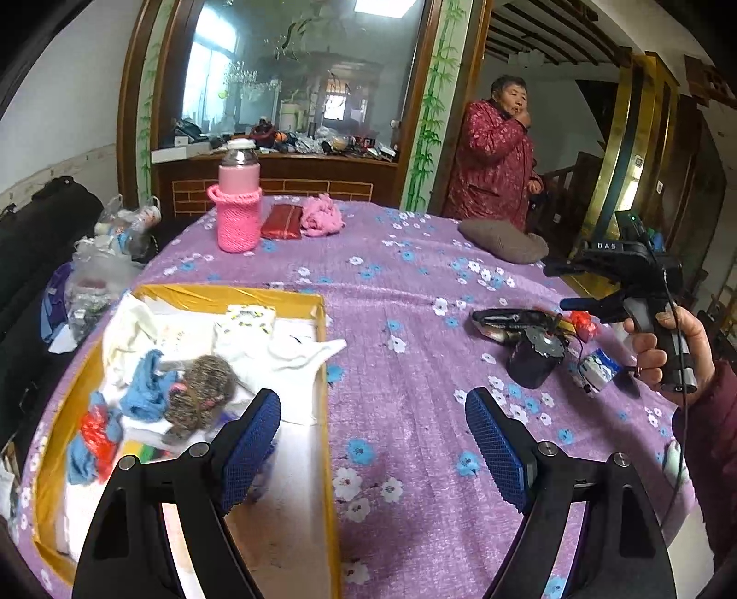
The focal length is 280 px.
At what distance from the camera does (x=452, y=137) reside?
115.8cm

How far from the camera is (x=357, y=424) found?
8.93 inches

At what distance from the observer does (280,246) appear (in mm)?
470

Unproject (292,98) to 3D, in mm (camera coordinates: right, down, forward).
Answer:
(-369, -1004, 1006)

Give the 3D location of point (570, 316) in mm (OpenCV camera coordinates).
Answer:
(358, 1, 429)

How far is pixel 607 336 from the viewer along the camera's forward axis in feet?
1.373

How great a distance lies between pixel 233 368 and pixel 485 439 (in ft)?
0.641

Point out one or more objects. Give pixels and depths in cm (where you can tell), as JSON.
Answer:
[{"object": "brown knitted ball", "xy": [197, 395], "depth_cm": 17.4}, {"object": "pink bottle", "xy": [237, 207], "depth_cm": 38.0}, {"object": "blue cloth", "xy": [147, 391], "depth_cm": 16.5}, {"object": "red bag", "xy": [96, 437]}, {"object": "person", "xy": [492, 157], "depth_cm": 97.3}, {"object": "yellow-rimmed tray", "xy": [322, 368], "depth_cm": 22.5}]

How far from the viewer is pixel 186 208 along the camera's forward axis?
1.062 metres

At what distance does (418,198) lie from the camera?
55.44 inches

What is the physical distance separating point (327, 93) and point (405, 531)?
146.7 centimetres

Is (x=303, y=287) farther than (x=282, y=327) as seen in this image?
Yes

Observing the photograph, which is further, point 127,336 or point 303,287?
point 303,287

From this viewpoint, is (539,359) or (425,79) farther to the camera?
(425,79)

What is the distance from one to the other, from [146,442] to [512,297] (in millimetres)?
549

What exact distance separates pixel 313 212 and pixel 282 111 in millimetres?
944

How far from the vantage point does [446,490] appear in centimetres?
18.6

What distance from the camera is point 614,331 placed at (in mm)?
439
